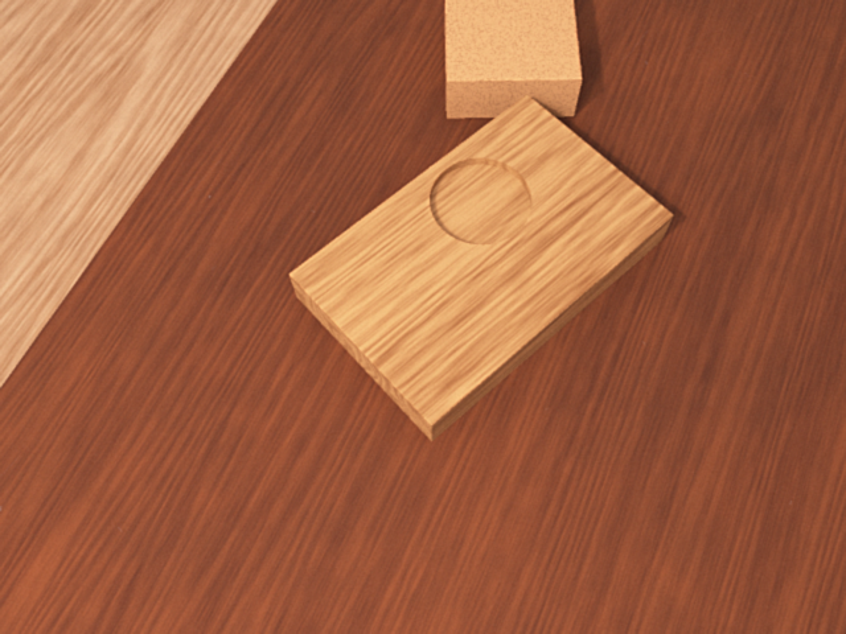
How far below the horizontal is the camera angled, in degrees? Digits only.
65
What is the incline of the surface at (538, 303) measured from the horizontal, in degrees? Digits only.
0
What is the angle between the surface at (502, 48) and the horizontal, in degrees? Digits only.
0
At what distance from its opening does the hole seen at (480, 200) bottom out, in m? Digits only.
0.006
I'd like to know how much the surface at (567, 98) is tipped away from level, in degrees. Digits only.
90
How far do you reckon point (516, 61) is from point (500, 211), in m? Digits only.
0.093
